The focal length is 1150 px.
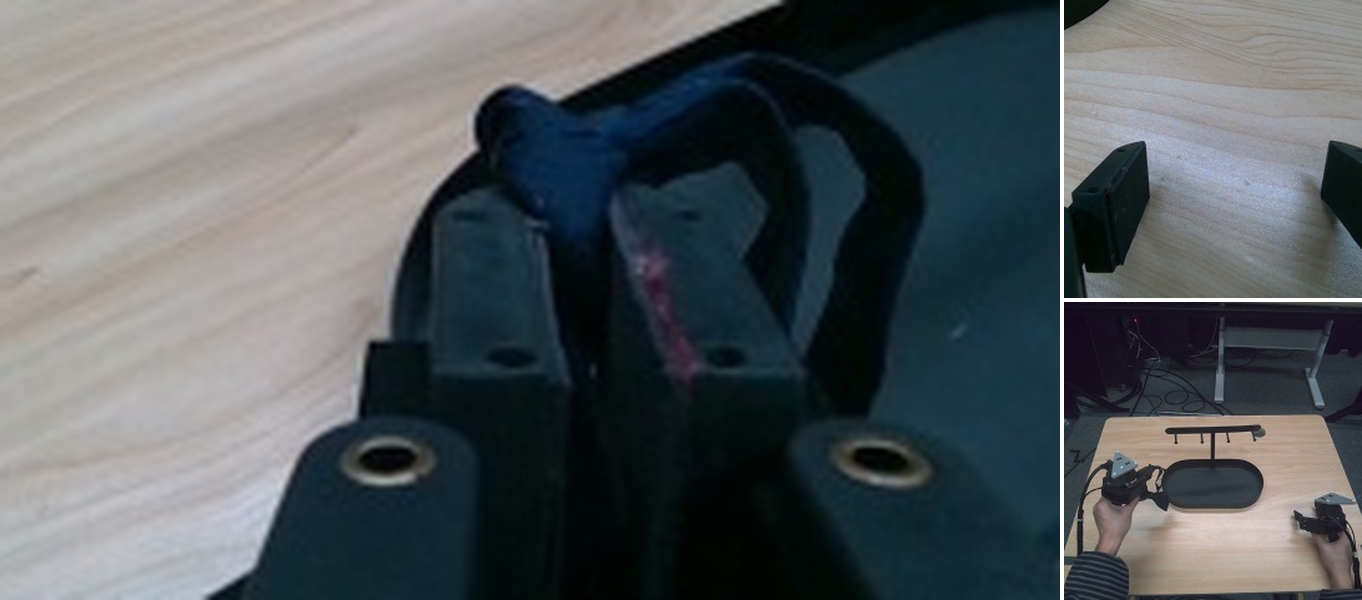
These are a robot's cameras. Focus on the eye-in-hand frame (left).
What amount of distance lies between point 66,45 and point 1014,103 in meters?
0.289

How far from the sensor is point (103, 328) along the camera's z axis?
290mm

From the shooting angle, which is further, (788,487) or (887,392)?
(887,392)

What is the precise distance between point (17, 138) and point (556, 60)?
0.164 m

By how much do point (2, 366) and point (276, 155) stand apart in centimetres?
9.4

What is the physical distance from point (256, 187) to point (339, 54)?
0.191 ft

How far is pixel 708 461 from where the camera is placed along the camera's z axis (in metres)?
0.080

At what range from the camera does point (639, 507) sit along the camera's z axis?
0.086m

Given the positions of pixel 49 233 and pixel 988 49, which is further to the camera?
pixel 988 49

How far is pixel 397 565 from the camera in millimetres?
62

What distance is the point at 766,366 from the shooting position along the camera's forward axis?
79 millimetres

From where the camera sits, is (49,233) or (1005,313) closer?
(1005,313)

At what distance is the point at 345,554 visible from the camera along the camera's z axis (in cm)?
6.3

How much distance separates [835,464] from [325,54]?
30.2 centimetres

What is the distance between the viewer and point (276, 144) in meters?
0.329

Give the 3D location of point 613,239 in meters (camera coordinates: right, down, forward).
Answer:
(0.007, -0.005, 0.098)

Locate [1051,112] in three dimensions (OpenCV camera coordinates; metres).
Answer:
(0.146, -0.053, 0.328)

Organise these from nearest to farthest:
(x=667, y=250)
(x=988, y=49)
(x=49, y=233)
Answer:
(x=667, y=250) → (x=49, y=233) → (x=988, y=49)

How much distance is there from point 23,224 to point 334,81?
99mm

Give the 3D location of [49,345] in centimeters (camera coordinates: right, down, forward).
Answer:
(-12.3, 1.1, 28.7)

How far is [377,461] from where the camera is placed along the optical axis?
0.073 metres

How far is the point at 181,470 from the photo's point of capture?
0.266 m

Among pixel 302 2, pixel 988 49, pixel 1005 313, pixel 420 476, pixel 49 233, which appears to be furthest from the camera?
pixel 302 2
